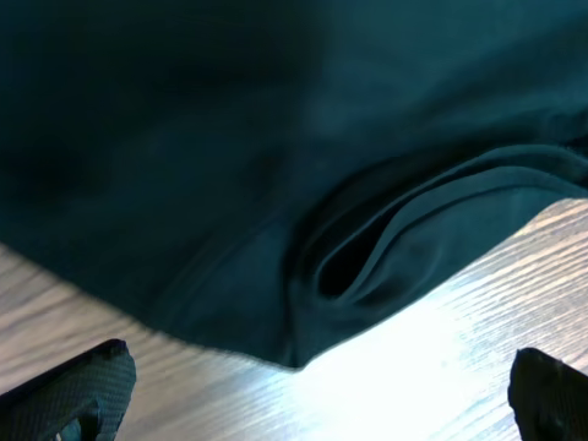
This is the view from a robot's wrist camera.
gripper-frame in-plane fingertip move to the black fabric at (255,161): 24 mm to the left, 28 mm up.
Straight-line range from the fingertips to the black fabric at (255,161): 79 mm.
